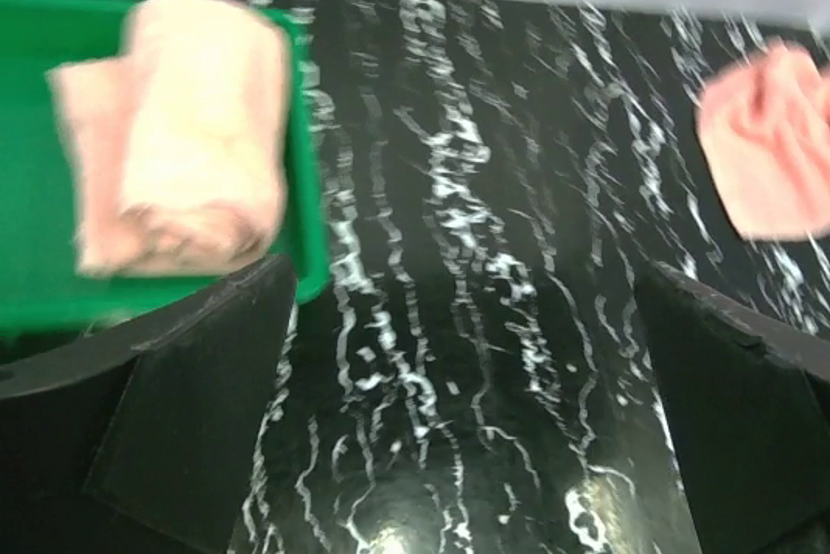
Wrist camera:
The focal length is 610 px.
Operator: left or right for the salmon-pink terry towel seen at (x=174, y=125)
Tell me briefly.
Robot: The answer is left.
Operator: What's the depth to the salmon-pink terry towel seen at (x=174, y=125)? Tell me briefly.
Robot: About 37.5cm from the camera.
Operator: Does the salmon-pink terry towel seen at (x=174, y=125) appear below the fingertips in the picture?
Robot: No.
